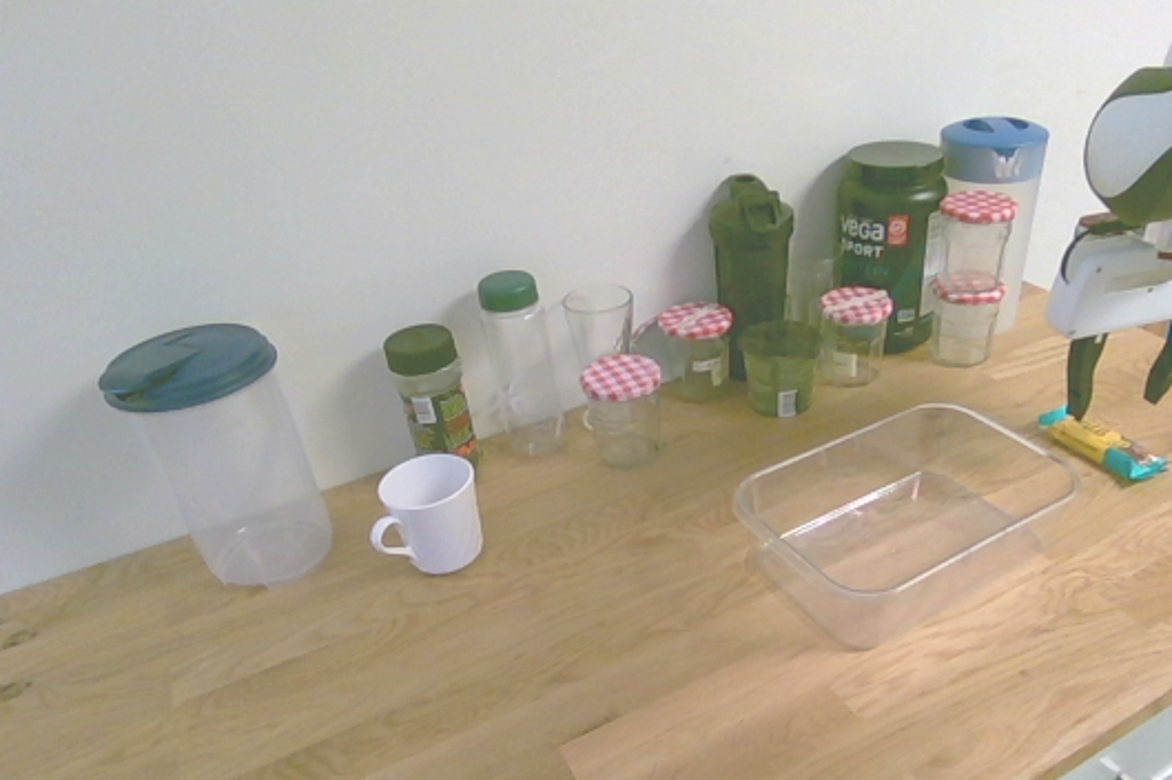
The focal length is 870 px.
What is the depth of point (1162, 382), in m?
0.82
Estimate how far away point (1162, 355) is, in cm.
81.1
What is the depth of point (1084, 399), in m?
0.80
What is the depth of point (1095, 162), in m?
0.59
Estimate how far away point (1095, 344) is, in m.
0.76
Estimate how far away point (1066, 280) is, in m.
0.71
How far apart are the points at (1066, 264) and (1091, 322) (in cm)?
5.8
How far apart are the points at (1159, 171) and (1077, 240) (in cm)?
14.8
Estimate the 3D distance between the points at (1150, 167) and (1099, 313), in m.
0.19
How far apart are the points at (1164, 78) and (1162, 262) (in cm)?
21.3
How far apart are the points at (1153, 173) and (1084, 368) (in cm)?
24.6
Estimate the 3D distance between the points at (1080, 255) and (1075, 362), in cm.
11.4
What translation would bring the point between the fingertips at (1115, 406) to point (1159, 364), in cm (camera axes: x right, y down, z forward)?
3.6, -3.8, -1.2
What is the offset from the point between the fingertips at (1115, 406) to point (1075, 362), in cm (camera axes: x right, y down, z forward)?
-5.8, -3.5, -4.4
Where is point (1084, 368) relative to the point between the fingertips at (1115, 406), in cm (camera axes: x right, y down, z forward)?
-5.4, -2.8, -5.4
